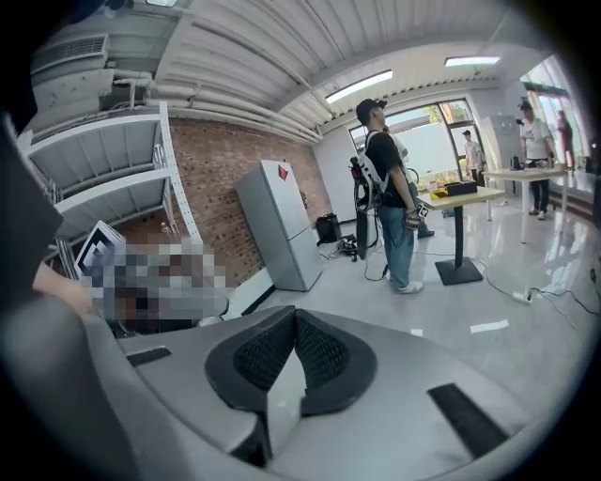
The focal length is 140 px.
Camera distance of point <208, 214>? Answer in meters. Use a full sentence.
The camera's distance to point <208, 214> comes out to 1.4 m.

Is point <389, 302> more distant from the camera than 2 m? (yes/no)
No

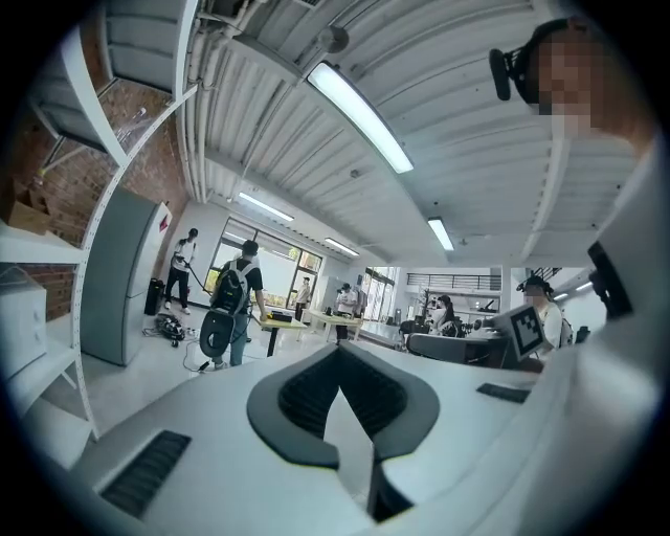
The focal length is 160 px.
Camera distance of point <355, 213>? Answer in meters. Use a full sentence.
The camera's distance to point <355, 213> comes out to 3.1 m.

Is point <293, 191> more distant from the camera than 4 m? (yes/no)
No

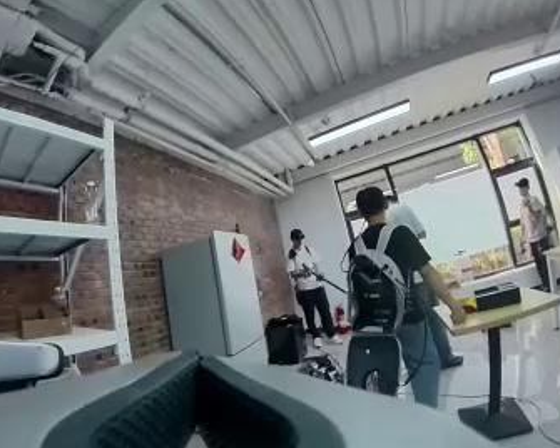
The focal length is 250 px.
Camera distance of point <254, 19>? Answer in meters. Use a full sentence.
The camera's distance to point <254, 19> comes out to 1.6 m.

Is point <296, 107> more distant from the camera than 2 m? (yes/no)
Yes

